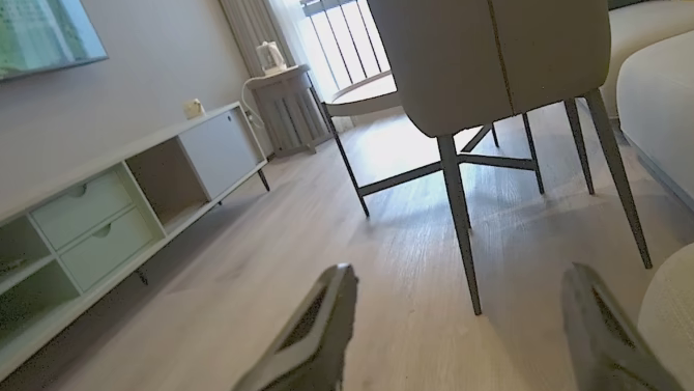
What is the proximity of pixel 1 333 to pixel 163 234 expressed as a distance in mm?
602

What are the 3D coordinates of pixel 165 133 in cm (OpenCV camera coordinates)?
(-78.4, -27.5, 247.7)

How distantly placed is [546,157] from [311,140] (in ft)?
8.075

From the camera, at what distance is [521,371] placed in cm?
89.5

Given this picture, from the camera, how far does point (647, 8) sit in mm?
1985

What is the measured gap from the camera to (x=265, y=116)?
3.990m

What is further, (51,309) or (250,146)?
(250,146)

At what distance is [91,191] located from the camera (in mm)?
1998

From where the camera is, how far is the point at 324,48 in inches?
164.05

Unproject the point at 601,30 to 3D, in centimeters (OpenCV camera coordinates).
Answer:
(46.5, -30.6, 87.5)

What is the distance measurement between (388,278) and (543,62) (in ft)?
2.616

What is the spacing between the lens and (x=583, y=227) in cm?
126.8

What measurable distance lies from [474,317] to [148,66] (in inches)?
104.46

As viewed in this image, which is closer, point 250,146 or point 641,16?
point 641,16

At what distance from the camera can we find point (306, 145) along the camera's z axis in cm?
407.6

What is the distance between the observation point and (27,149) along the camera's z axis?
7.687 ft

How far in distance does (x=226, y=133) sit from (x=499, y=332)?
2.123 metres

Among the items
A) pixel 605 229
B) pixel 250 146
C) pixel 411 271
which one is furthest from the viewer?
pixel 250 146

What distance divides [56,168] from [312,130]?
1928 millimetres

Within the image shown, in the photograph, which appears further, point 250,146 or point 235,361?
point 250,146

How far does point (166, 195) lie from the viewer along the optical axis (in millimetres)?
2586

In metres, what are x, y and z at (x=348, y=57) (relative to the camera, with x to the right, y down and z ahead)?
(0.023, -1.094, 4.163)

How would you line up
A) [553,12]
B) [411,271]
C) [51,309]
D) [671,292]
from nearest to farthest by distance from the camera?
1. [671,292]
2. [553,12]
3. [411,271]
4. [51,309]
